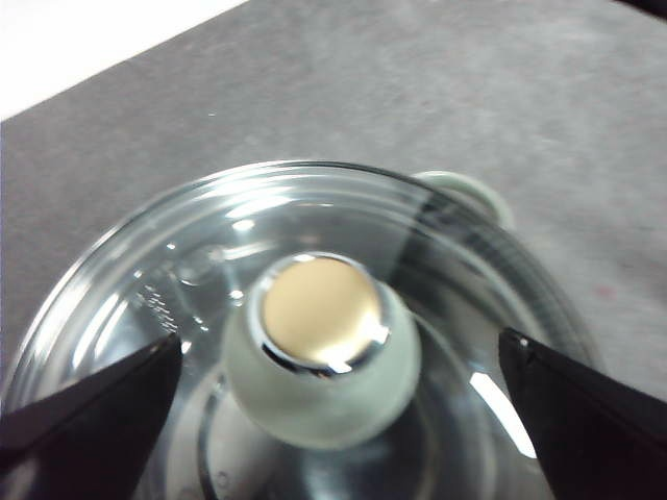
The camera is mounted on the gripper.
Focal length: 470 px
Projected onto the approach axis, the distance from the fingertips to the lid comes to 0.112 m.
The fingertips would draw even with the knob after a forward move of 0.018 m.
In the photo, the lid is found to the left of the gripper.
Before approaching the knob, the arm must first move 0.006 m left and 0.013 m down.
